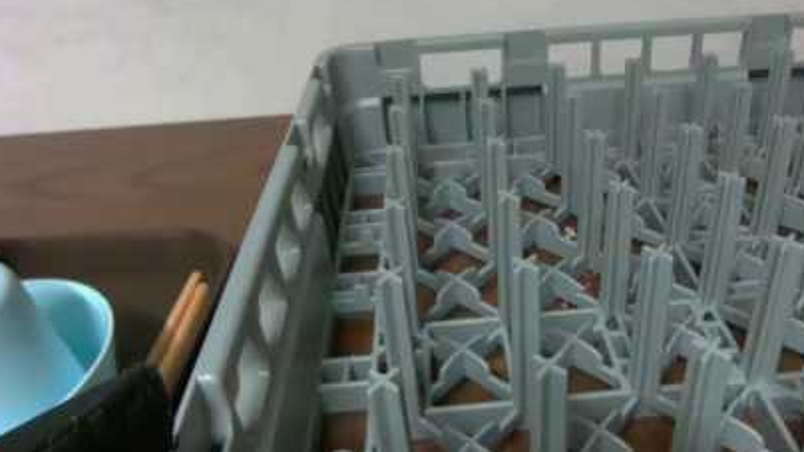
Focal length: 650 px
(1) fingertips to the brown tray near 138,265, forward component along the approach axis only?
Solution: about 27.9 cm
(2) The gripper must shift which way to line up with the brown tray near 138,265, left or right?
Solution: left
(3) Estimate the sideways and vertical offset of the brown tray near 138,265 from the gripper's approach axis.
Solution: left 21.8 cm, down 14.9 cm
